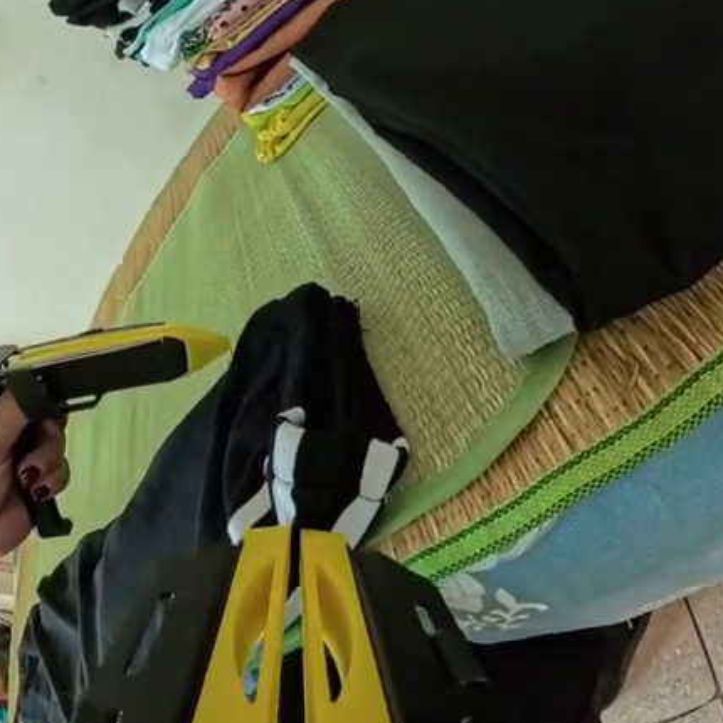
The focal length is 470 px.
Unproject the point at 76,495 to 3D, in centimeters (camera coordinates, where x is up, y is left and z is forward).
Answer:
(-17.5, 43.0, 61.4)

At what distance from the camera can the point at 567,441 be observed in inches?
6.39

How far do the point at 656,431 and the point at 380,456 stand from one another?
0.10 meters

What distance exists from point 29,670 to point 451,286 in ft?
2.52

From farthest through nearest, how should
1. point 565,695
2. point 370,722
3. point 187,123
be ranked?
1. point 187,123
2. point 565,695
3. point 370,722

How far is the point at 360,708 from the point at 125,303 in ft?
2.83

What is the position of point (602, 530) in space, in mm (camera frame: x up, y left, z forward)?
(-56, -93, 161)

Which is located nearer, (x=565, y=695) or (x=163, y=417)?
(x=565, y=695)

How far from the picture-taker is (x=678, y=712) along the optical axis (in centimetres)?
42.6

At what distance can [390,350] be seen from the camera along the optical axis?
253 mm

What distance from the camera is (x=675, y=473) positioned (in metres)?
0.15

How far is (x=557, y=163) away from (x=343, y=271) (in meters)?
0.18

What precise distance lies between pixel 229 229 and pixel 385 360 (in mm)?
339

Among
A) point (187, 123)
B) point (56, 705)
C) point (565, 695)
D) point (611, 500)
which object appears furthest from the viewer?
point (187, 123)

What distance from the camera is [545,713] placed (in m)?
0.22

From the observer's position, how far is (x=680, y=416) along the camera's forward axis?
0.14 m

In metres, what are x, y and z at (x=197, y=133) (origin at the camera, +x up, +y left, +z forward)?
(0.452, 0.284, 0.860)

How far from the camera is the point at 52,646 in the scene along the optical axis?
462 mm

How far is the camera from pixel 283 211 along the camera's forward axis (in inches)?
16.92

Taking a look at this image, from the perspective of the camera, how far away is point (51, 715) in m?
0.40

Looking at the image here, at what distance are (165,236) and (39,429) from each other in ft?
1.95

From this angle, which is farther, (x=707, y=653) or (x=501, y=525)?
(x=707, y=653)

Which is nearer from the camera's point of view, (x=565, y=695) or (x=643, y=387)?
(x=643, y=387)
